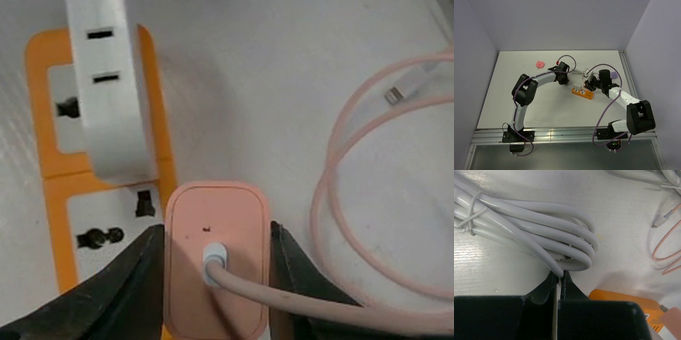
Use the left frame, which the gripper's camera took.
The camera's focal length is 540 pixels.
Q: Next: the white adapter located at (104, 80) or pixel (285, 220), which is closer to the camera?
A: The white adapter located at (104, 80)
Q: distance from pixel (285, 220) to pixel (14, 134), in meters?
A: 0.121 meters
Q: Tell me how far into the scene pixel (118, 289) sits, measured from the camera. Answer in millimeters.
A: 95 millimeters
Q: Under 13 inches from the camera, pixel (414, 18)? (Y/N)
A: Y
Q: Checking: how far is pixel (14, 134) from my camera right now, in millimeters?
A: 227 millimeters
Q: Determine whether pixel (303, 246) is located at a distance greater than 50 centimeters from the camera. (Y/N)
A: N
